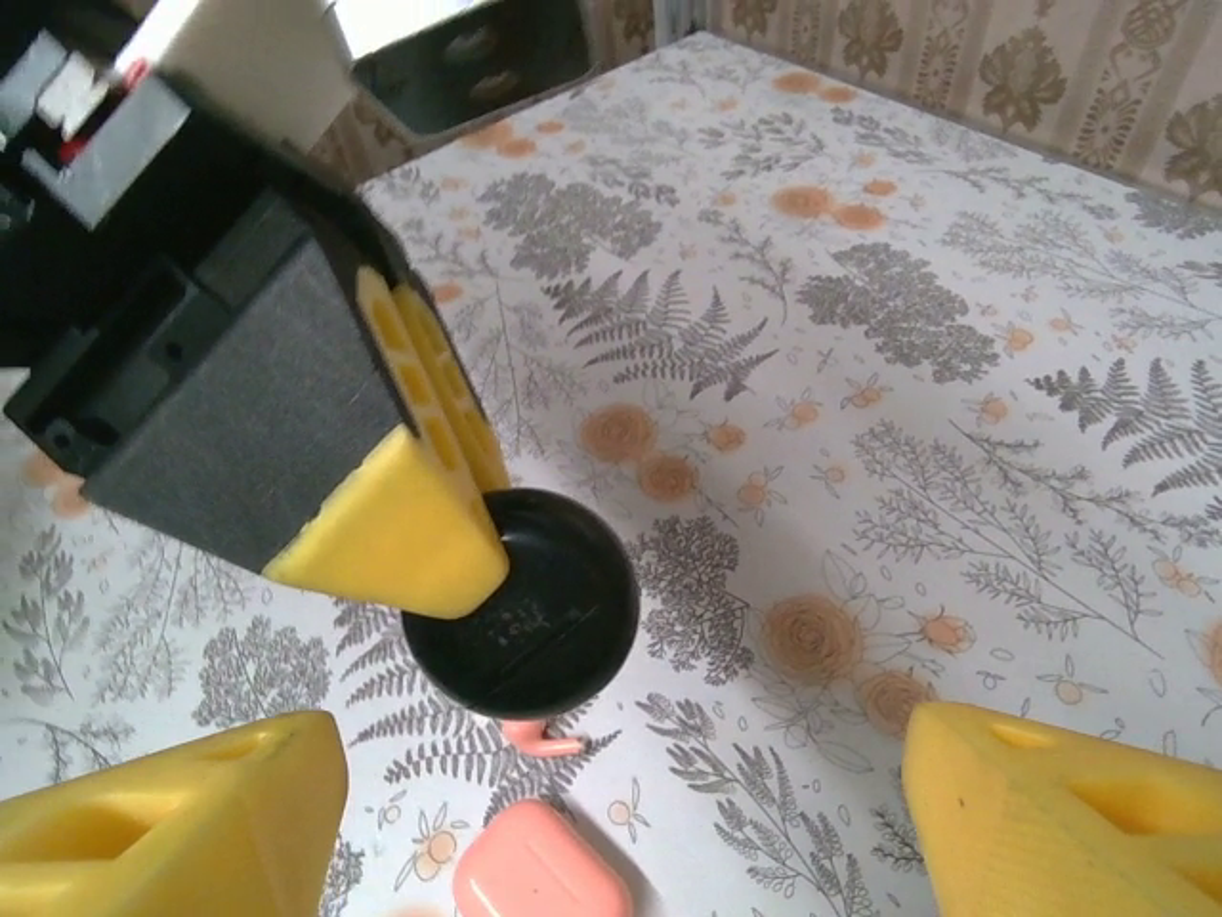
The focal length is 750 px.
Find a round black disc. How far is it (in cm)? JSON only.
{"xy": [548, 639], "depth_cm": 14.6}
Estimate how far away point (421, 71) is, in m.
0.13
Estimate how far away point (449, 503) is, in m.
0.13
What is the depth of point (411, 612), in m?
0.15
